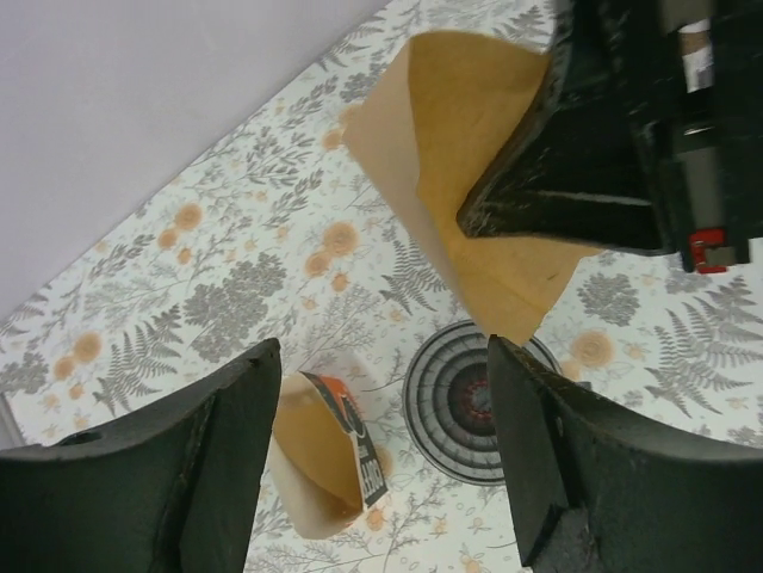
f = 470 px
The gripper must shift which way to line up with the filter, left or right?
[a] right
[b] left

a

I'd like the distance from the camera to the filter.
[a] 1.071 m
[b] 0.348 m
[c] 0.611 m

b

